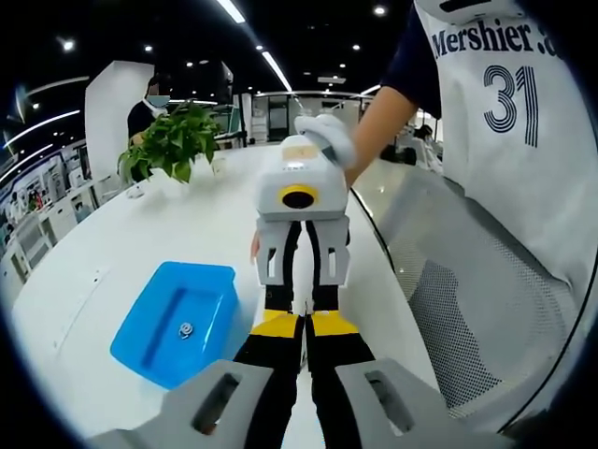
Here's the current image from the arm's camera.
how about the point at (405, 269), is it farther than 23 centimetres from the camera Yes.
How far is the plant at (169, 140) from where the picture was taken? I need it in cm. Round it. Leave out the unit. 45
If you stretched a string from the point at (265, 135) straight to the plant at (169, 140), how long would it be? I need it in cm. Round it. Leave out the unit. 585
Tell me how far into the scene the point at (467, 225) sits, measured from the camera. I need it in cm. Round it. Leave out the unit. 23
